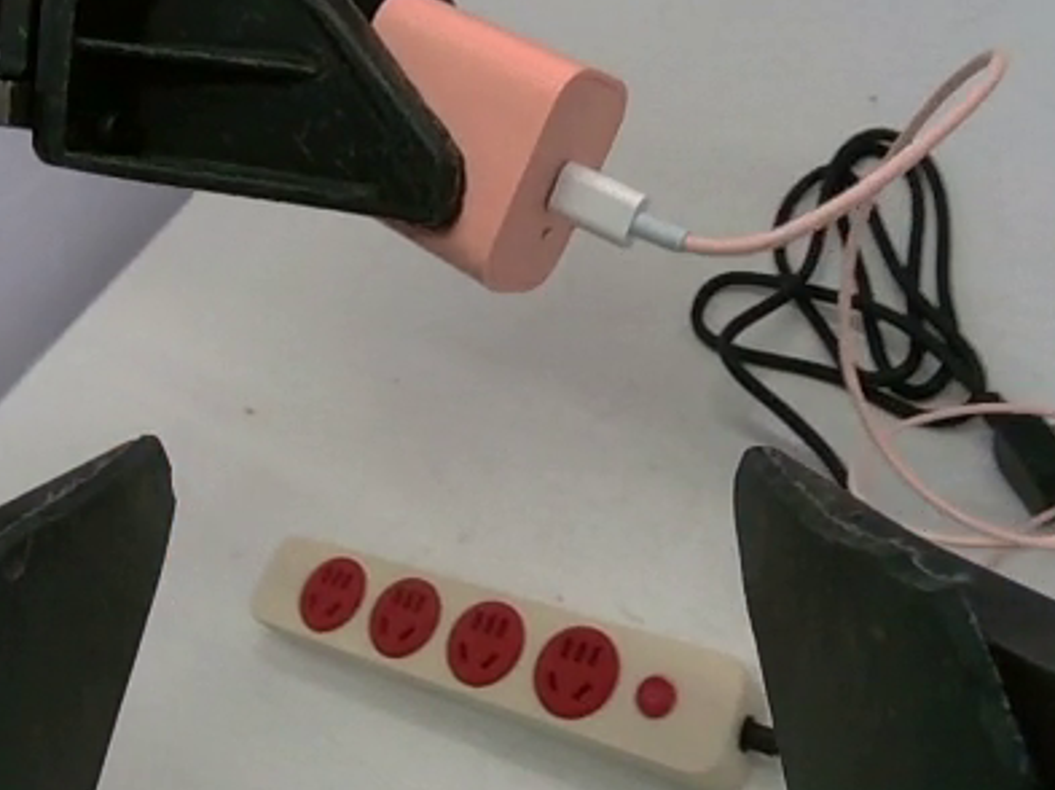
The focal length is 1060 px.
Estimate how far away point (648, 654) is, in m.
0.403
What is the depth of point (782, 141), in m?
0.593
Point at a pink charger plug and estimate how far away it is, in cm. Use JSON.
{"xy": [527, 111], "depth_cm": 17.3}
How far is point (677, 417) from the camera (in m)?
0.507
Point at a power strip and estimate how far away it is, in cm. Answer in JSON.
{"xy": [664, 702], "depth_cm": 38.7}
